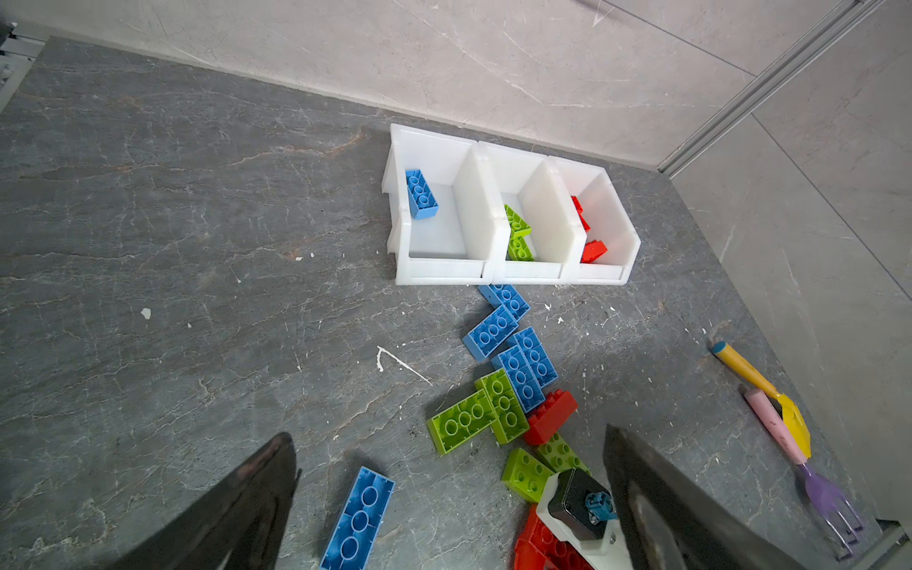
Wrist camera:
### Interpolating halfway from the blue lego located at (x=349, y=547) toward the green lego located at (x=527, y=476), is the new point to the left or right of where you started?
right

### If this photo were flipped top-to-bottom, which side of the blue lego located at (x=349, y=547) would the blue brick located at (x=498, y=293) be on: left or right?
right

### Which direction, left or right, do you sweep the blue brick located at (x=498, y=293) to get it closer to the gripper, as the camera sees it?
left

### Trimming the image upward from its lower edge, which of the blue lego located at (x=349, y=547) or the blue brick located at (x=498, y=293) is the first to be trimmed off?
the blue lego

